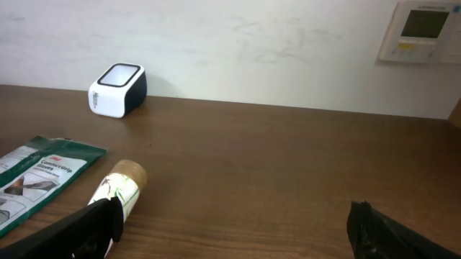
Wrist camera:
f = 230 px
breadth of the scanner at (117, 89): 12.6cm
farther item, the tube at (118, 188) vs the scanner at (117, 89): the scanner
